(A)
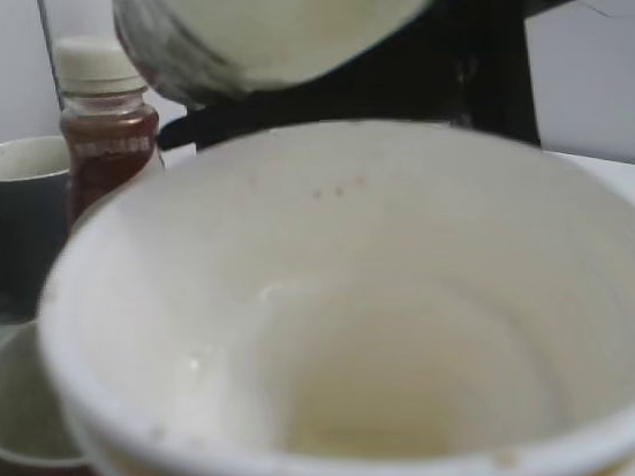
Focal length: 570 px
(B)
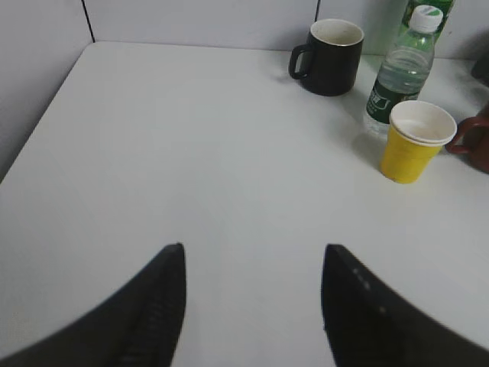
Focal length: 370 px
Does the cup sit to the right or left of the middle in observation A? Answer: Left
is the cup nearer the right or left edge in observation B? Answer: Right
